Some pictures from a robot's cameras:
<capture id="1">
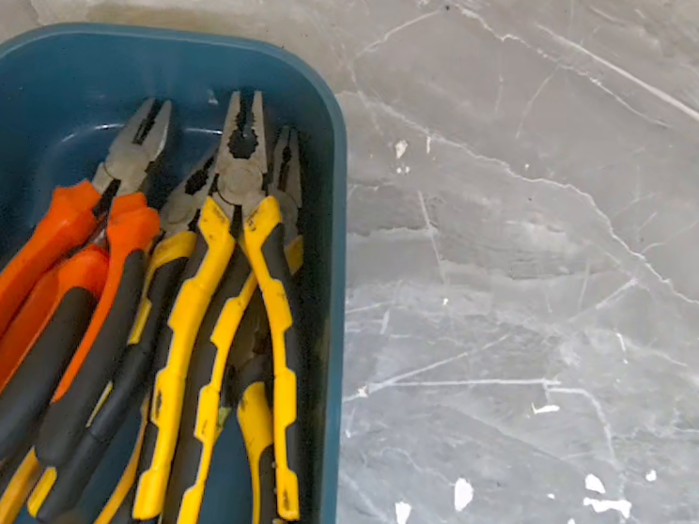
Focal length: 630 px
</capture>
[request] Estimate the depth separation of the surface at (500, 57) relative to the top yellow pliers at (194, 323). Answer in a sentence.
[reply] The front-to-back separation from the top yellow pliers at (194, 323) back to the surface at (500, 57) is 10cm.
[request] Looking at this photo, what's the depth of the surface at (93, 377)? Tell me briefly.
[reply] The surface at (93, 377) appears at a camera distance of 25cm.
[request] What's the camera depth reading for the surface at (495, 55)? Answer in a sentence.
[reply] Judging by eye, the surface at (495, 55) is 37cm from the camera.
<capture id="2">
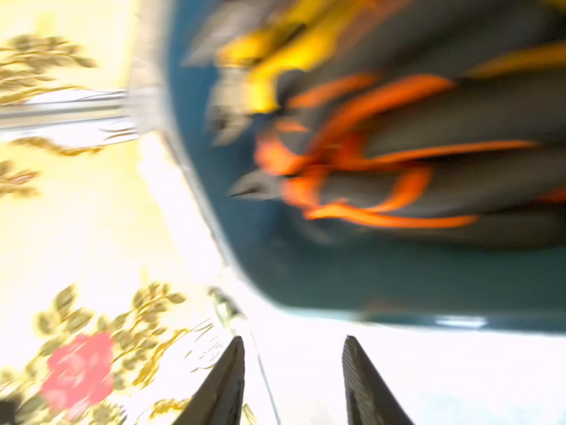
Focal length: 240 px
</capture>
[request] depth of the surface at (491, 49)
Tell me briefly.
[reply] From the lens, the surface at (491, 49) is about 6cm away.
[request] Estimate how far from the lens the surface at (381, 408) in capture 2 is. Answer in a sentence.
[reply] The surface at (381, 408) in capture 2 appears at a camera distance of 6cm.
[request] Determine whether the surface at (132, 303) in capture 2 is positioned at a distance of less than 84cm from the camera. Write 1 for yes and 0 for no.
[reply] 1
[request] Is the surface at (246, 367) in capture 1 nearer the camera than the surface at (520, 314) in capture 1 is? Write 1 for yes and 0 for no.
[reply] 1
